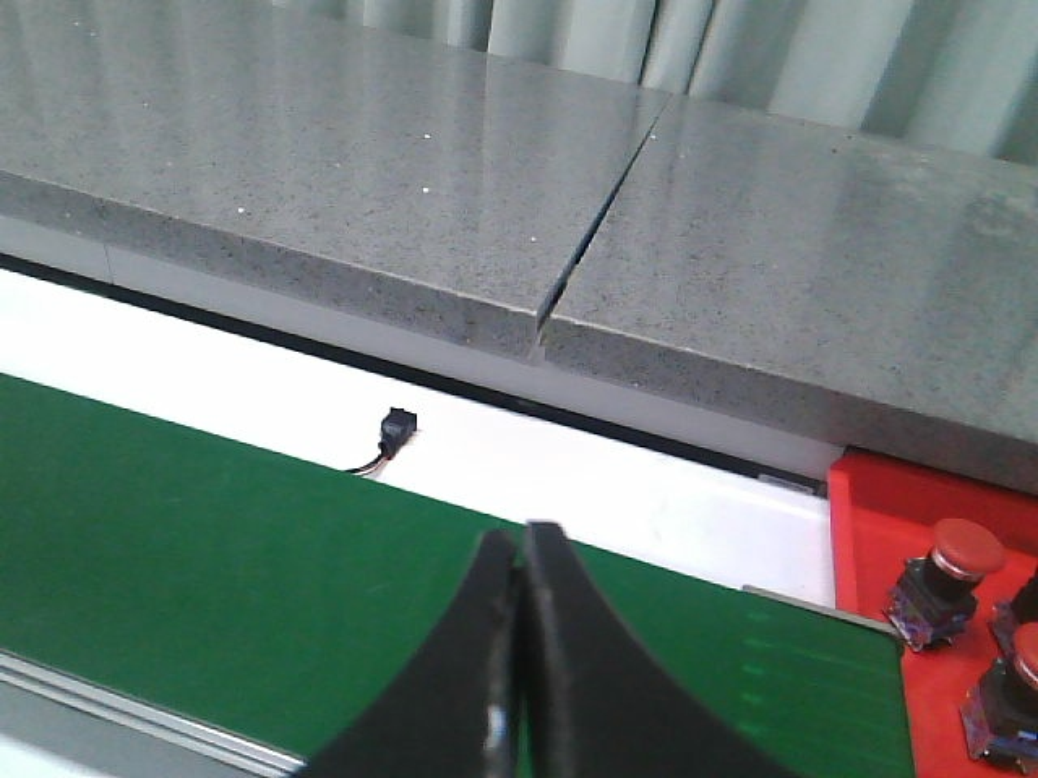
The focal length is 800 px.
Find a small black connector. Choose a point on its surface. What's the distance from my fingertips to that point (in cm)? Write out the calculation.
Where the fingertips would meet: pixel (534, 589), depth ≈ 11.7 cm
Small black connector: pixel (401, 422), depth ≈ 55.7 cm
Forward = object depth − fingertip depth = 55.7 − 11.7 = 44.0 cm
Right of the fingertips ≈ -8.2 cm
Down from the fingertips ≈ 0.4 cm
Straight-line distance = √(forward² + right² + down²) = √(44.0² + (-8.2)² + 0.4²) = 44.8 cm
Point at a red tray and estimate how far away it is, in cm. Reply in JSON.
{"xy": [887, 501], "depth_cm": 54.9}
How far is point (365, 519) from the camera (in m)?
0.404
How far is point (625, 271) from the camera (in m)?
0.607
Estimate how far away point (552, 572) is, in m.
0.096
